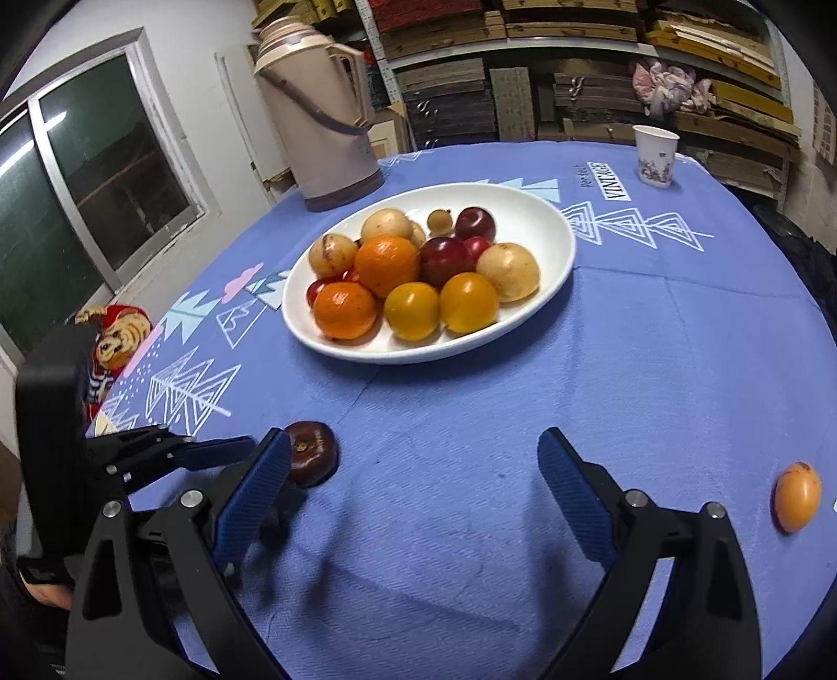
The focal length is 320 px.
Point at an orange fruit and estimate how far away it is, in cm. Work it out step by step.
Location: (385, 260)
Opposite edges: (359, 278), (414, 246)
Apparent span = √((414 − 359)² + (278 − 246)²) = 64 px
Physical span ≈ 4.5 cm
Depth = focal length × physical span / apparent span = 320 × 4.5 / 64 = 22.5 cm
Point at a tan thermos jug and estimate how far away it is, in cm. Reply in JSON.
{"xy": [320, 112], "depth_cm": 37.9}
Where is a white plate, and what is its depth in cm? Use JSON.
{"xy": [527, 221], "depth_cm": 28.0}
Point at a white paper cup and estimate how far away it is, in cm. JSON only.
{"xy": [655, 145], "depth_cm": 27.9}
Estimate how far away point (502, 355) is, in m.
0.205
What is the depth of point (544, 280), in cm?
22.1
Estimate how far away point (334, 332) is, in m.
0.224
